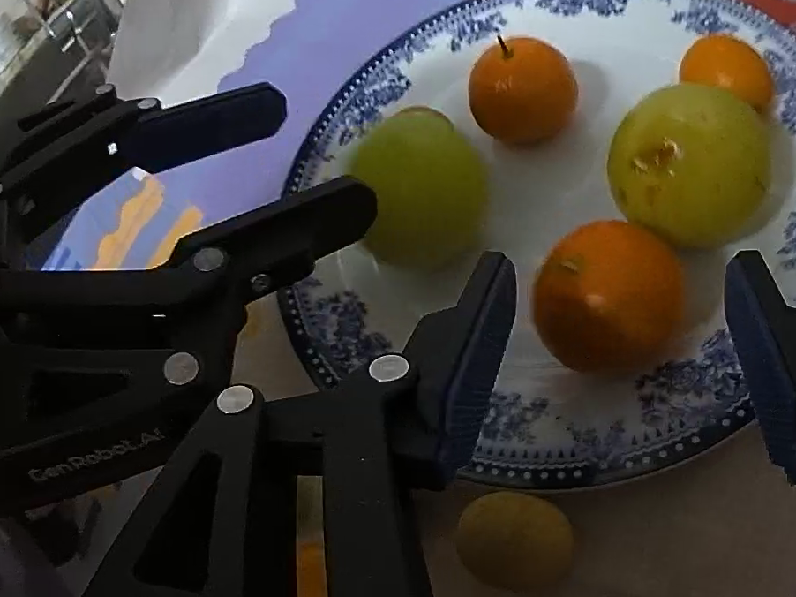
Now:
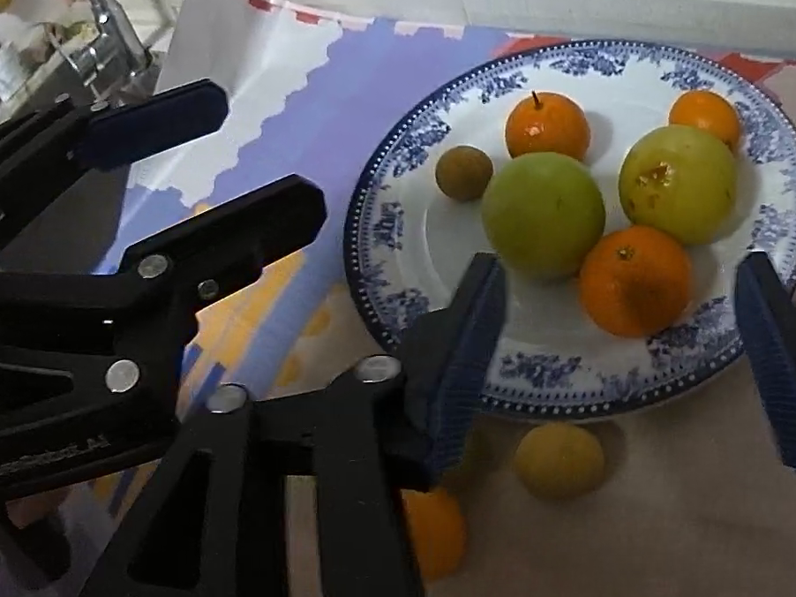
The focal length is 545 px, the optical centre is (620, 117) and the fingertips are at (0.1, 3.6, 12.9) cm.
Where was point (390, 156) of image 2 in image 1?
[338, 119]
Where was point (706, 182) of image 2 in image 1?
[726, 165]
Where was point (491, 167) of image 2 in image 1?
[452, 133]
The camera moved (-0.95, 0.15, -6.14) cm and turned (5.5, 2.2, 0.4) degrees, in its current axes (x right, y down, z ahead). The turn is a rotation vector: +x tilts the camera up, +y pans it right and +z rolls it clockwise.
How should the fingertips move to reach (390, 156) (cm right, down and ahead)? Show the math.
Match in image 1: (338, 119)
Lens distortion: too large to triangulate
Estimated depth ~ 27.1 cm
Right of the camera ~ -12.2 cm
Down from the camera ~ 2.1 cm
Offset = (right, down, depth) - fingertips = (-12.2, 2.1, 27.1) - (0.1, 3.6, 12.9) = (-12.3, -1.5, 14.2) cm
Between the fingers? no
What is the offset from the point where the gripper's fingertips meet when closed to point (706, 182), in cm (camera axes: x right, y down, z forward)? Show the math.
Match in image 1: (726, 165)
Lens distortion: small
Corrected for the turn = (726, 165) rotated by (-5.5, -2.2, -0.4) degrees = (706, 217)
Shift in y = 217 - 182 = 35 px
Pixels from centre = 217 - 117 = 100 px
Depth = (focal length * move down - pixels from centre * move ahead) / shift = (545 * 0.15 - 100 * (-6.14)) / 35 = (81.75 - (-614)) / 35 = 695.75 / 35 = 19.9 cm
Right of the camera = (x - centre x) * depth / focal length = (706 - 620) * 19.9 / 545 = 3.1 cm
Down from the camera = (y - centre y) * depth / focal length = (182 - 117) * 19.9 / 545 = 2.4 cm
Offset = (right, down, depth) - fingertips = (3.1, 2.4, 19.9) - (0.1, 3.6, 12.9) = (3.0, -1.2, 7.0) cm
Between the fingers? no
